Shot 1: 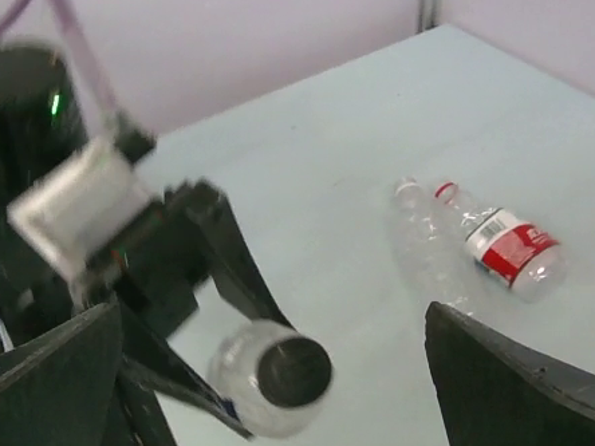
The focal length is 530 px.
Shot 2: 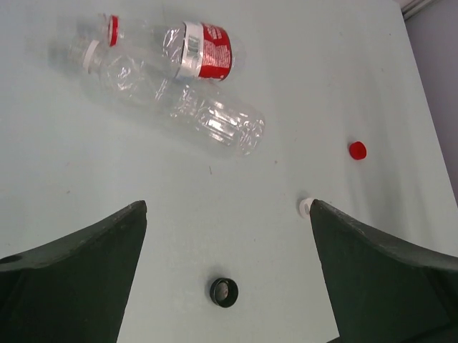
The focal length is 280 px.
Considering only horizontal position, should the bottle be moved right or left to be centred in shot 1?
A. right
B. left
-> B
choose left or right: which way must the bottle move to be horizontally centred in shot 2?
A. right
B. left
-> A
